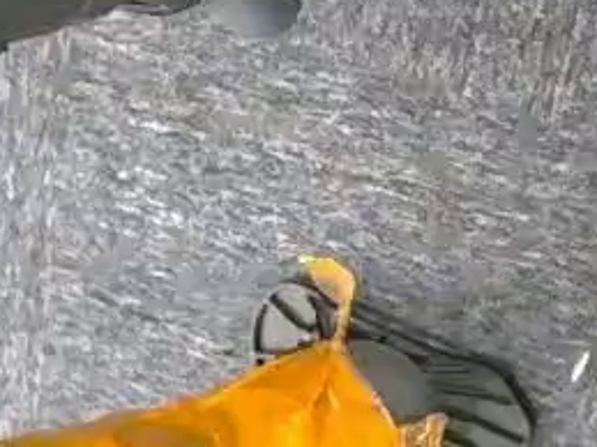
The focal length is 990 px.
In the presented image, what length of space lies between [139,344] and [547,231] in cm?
39.6

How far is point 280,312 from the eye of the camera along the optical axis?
80.0 centimetres

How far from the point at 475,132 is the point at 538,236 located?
8.6 centimetres

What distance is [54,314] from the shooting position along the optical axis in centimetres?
94.6

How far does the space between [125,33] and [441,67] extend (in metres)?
0.282

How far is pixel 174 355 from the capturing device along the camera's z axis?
88.4 cm

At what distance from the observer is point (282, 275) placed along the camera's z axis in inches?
31.79

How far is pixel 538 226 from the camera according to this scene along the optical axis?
68.6 cm

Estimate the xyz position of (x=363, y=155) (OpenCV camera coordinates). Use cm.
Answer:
(5.0, -5.1, 74.4)

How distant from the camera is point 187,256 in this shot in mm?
851

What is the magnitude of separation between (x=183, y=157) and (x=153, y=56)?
0.280 feet

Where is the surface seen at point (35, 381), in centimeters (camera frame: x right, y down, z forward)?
(-24.7, 15.1, 97.9)

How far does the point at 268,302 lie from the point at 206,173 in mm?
117

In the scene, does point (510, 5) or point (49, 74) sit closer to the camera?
point (510, 5)

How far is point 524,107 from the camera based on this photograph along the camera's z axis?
26.47 inches

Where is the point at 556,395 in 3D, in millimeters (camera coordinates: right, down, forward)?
(190, 126, 708)

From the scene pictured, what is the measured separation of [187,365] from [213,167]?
0.182 metres

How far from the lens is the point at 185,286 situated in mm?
860

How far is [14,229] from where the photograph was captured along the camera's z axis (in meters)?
0.947
